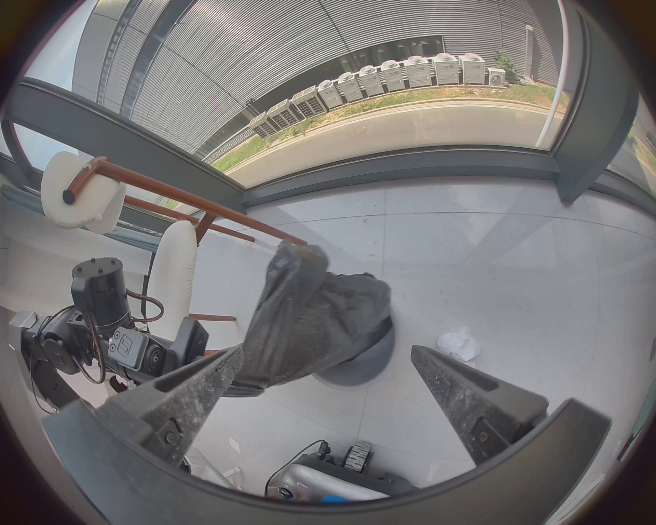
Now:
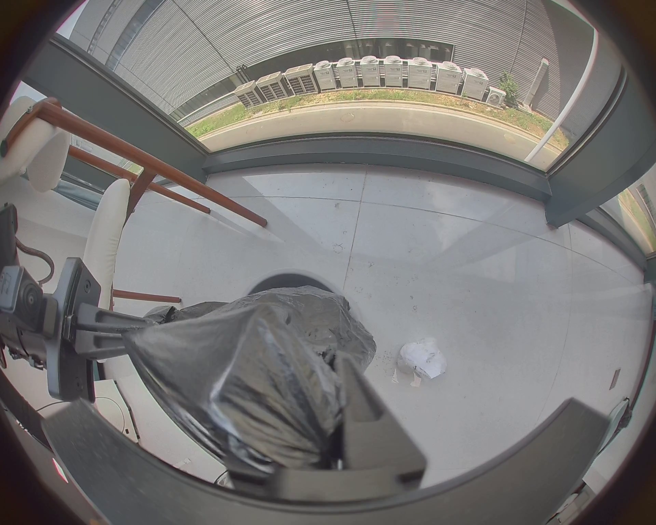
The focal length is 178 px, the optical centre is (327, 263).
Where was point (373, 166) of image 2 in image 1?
[391, 181]
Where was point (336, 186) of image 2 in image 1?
[361, 204]
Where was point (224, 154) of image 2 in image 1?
[259, 189]
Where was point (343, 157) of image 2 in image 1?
[363, 178]
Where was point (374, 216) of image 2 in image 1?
[399, 225]
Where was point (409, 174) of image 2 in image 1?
[424, 182]
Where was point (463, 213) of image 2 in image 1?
[478, 208]
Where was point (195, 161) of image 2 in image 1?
[234, 197]
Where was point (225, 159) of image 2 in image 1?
[260, 193]
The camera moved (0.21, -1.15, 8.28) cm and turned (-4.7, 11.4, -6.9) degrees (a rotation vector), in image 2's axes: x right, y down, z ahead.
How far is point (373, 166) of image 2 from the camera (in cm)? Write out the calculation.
Same point in image 1: (391, 181)
Lens distortion: too large to triangulate
Depth ≈ 52.3 cm
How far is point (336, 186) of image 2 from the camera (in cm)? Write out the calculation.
Same point in image 1: (361, 204)
Lens distortion: small
Without the rotation = (361, 204) rotated by (4.7, -11.4, 6.9) degrees = (333, 191)
Parallax in y = 191 - 186 = 5 px, too small to triangulate
Depth ≈ 54.5 cm
